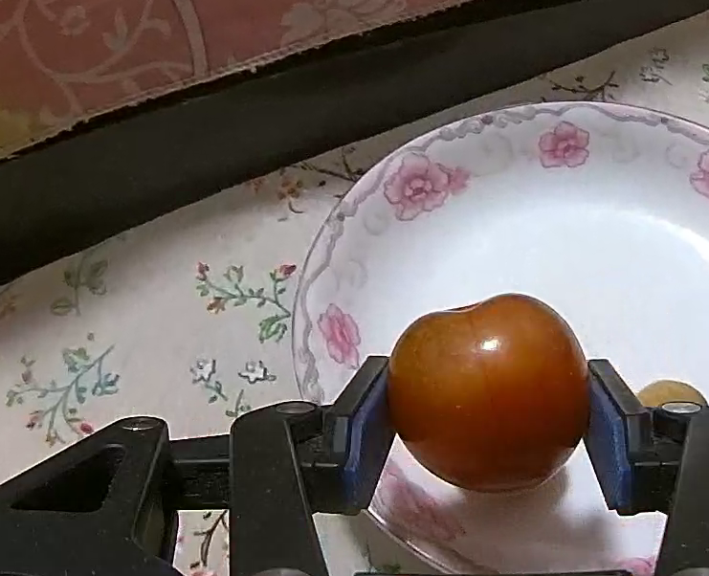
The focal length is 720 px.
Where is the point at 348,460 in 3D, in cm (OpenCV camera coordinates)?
(-0.1, 2.6, 10.6)

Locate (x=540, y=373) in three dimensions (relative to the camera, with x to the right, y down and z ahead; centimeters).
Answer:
(3.1, 1.5, 11.9)

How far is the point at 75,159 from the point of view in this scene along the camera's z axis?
0.250 metres

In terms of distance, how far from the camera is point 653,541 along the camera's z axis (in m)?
0.174

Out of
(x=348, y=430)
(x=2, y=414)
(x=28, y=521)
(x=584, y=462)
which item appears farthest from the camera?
(x=2, y=414)

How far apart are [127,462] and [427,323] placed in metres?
0.062

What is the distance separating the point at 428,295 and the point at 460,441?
0.114 meters

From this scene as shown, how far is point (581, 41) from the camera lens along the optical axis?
288mm

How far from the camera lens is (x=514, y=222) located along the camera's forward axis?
0.246 m

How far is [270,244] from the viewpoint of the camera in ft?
0.869

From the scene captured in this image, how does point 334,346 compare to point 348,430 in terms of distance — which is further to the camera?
point 334,346

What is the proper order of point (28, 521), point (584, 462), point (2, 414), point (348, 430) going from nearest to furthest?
1. point (28, 521)
2. point (348, 430)
3. point (584, 462)
4. point (2, 414)

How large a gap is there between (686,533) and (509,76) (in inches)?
9.85

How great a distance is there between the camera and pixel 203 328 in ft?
0.813

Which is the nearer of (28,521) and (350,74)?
(28,521)

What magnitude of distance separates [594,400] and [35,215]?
222 millimetres

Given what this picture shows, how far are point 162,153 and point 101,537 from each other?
20.7 cm

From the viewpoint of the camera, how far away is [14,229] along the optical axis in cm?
26.0

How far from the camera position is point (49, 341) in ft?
0.824

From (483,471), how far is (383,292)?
0.360 ft

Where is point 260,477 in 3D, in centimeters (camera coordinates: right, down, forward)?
(-1.2, 2.4, 8.8)

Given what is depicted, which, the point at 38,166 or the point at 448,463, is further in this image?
the point at 38,166

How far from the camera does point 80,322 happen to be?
0.834 ft
